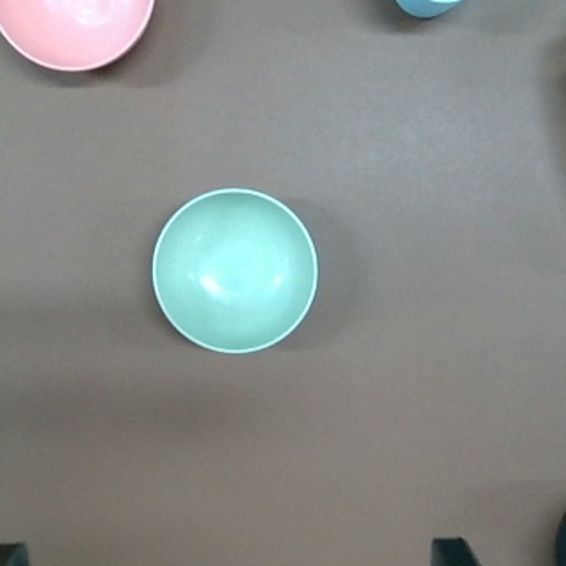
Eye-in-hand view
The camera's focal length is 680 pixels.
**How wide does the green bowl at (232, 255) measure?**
Something like 14.0 cm.

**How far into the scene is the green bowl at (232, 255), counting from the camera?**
60.3 cm or so.

